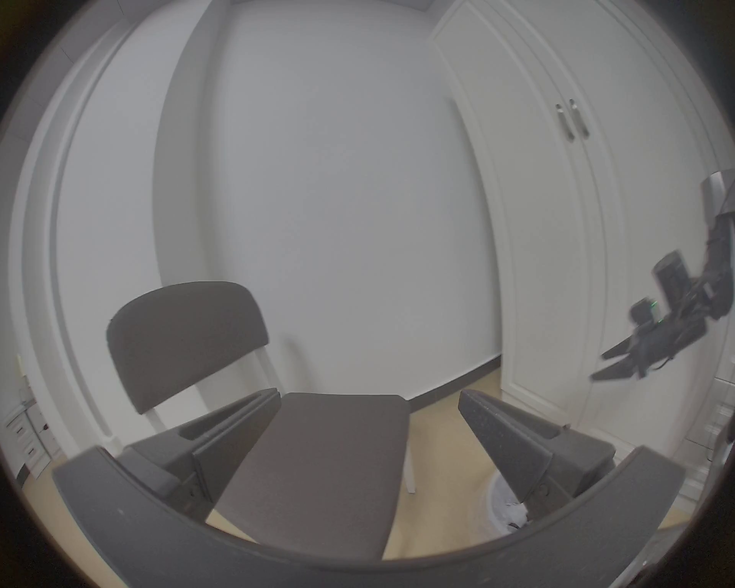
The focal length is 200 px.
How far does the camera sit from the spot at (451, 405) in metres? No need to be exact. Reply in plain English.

Roughly 0.87m from the viewpoint.

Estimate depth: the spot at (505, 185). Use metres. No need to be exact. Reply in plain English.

I'd say 0.54m.

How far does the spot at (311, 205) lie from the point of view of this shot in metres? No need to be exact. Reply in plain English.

About 0.67m from the camera.

